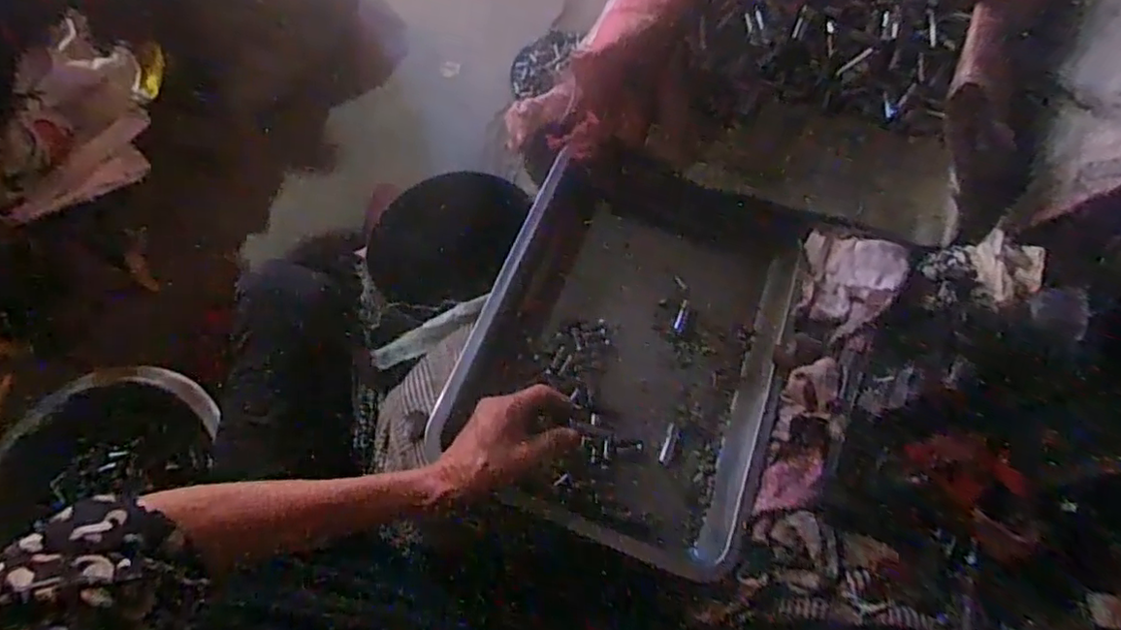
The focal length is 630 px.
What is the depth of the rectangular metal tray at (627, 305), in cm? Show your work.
Edges: (701, 187), (564, 528)
Actual size ≈ 35.7 cm
Size in the image = sqrt((701 - 564)^2 + (528 - 187)^2) = 367 px
Distance = focal length * actual size / size in the image = 630 * 35.7 / 367 = 61.3 cm
